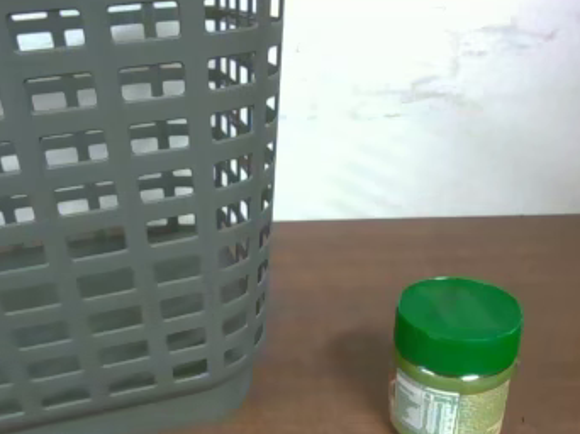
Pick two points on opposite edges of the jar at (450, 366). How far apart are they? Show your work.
True span ≈ 6.1 cm
Edge pixels: (396, 360), (512, 373)
Span in the image = √((512 − 396)² + (373 − 360)²) = 117 px
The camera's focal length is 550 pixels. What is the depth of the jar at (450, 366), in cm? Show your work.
Depth = focal length × true span / span in the image = 550 × 6.1 / 117 = 28.7 cm
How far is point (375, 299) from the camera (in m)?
0.472
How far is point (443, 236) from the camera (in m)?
0.573
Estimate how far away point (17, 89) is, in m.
0.206
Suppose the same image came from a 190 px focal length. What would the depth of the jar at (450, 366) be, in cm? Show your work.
Depth = focal length × true span / span in the image = 190 × 6.1 / 117 = 9.9 cm
